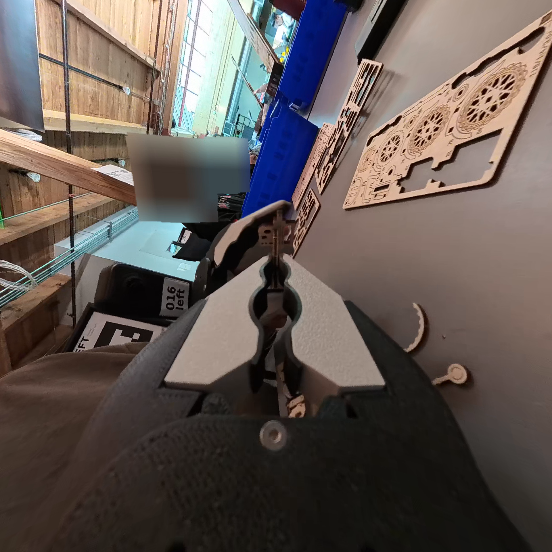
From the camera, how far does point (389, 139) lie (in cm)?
22.7

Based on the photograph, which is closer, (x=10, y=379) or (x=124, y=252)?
(x=10, y=379)

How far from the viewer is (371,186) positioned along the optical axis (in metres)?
0.235

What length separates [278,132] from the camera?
50.2cm

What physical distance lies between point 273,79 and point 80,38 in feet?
14.013

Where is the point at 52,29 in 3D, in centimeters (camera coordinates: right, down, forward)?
(-261.5, -288.0, 270.5)

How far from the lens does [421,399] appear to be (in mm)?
61

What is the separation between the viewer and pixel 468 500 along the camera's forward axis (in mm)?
44

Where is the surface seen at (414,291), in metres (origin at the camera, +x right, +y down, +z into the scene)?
(0.092, 0.010, 0.153)

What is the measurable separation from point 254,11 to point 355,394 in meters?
6.878

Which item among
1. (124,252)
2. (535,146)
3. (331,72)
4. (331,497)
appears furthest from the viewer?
(124,252)

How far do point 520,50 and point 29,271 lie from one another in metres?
5.037

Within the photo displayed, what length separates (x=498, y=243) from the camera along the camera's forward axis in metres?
0.114

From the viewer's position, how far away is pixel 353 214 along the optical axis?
26.0 cm

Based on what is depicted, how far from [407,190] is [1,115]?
2793 millimetres

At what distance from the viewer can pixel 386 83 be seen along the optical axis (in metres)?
0.273

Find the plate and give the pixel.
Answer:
[274,254]

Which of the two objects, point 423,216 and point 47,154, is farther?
point 47,154
